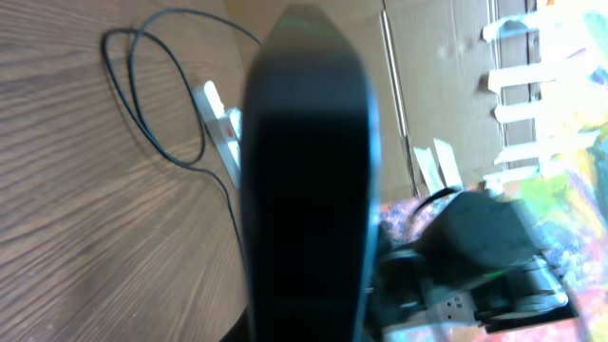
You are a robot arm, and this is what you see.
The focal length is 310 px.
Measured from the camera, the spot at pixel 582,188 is 1057 millimeters away.
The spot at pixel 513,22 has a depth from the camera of 879 millimeters.
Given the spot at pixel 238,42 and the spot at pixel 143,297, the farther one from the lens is the spot at pixel 238,42.
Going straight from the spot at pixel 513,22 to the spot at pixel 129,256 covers 1094 millimeters.
